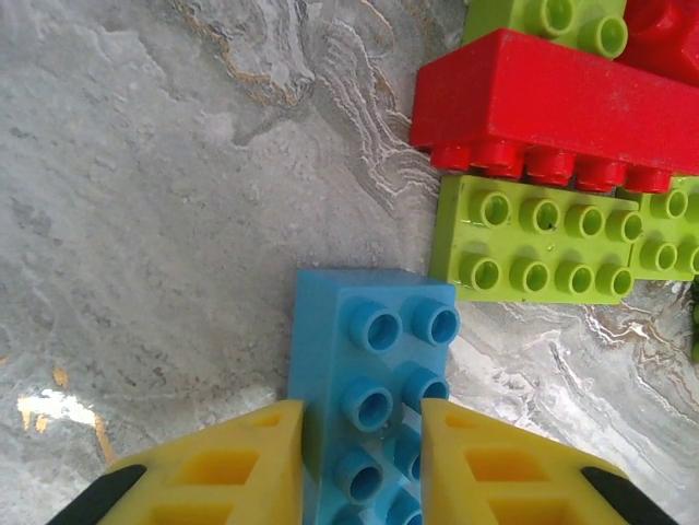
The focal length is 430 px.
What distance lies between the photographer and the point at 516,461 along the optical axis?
0.069m

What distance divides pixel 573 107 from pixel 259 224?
0.071 metres

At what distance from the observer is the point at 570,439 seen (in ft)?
0.483

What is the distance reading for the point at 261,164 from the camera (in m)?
0.097

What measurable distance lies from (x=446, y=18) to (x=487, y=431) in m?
0.096

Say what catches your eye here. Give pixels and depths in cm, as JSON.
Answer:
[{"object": "lime green studded plate", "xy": [535, 242], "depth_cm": 11.6}, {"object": "light blue studded plastic brick", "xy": [366, 373], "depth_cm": 8.7}, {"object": "red studded brick", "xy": [546, 104], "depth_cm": 8.3}]

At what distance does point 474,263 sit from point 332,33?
0.063m

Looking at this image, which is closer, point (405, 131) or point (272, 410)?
point (272, 410)

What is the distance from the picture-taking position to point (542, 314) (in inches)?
5.23

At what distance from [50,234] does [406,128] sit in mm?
82

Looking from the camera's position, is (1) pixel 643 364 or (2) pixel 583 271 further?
(1) pixel 643 364

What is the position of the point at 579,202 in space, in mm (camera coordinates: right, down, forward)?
(63, -17, 118)

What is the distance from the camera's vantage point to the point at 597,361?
0.477ft

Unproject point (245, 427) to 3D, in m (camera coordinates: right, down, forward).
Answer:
(-0.019, 0.029, 0.076)

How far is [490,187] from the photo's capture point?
107mm

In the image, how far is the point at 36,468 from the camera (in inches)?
3.56

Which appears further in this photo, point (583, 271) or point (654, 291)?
point (654, 291)

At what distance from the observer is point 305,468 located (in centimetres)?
8.9
